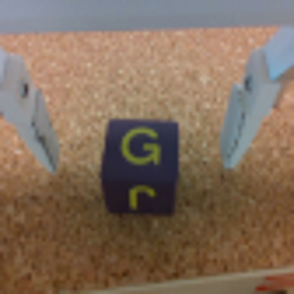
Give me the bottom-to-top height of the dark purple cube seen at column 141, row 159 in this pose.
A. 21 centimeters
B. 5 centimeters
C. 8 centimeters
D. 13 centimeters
B. 5 centimeters
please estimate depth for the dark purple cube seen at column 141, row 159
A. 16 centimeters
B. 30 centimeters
A. 16 centimeters
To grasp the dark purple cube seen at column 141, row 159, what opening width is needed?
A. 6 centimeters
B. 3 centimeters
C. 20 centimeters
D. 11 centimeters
B. 3 centimeters
